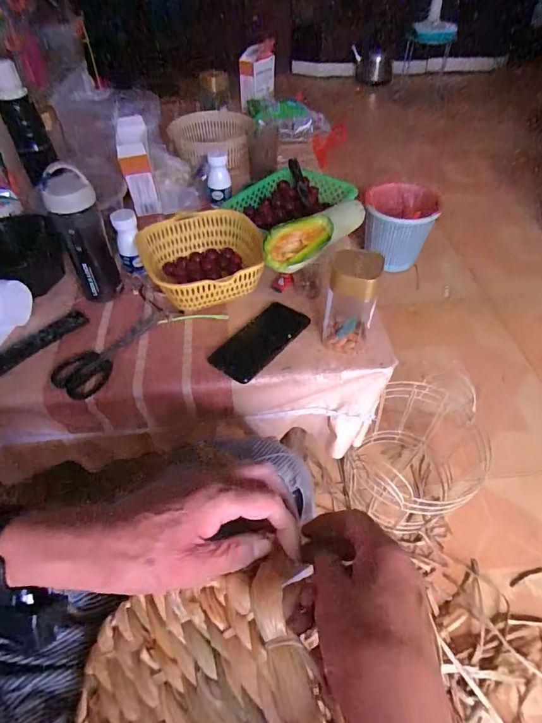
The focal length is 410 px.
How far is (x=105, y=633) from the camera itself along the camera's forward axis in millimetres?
328

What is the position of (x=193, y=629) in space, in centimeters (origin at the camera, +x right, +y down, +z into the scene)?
(-5.5, 19.2, 29.7)

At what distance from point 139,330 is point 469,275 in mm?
1064

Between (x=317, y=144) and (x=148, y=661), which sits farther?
(x=317, y=144)

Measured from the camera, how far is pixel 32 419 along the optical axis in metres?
0.591

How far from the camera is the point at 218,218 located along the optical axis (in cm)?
74.0

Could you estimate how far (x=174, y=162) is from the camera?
0.962 m

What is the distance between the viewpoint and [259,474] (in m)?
0.328

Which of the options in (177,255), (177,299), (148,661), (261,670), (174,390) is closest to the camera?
(261,670)

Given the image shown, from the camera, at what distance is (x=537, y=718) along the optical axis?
65.8 centimetres

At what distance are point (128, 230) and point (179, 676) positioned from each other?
60.4cm

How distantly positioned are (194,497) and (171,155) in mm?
900

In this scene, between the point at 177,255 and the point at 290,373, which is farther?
the point at 177,255

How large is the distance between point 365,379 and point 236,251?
0.341 metres

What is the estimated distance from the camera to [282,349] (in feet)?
2.003

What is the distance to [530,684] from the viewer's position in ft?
2.238

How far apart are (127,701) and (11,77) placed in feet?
3.115

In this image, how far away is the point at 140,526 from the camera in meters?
0.277

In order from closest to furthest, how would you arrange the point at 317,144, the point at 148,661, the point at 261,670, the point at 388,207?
1. the point at 261,670
2. the point at 148,661
3. the point at 317,144
4. the point at 388,207

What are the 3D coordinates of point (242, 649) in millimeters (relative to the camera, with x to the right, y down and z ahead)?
(-19, 191, 275)

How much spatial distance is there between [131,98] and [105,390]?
31.24 inches

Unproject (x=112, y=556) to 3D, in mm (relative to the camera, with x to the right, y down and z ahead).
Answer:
(-103, 126, 268)

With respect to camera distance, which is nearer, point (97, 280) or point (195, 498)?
point (195, 498)
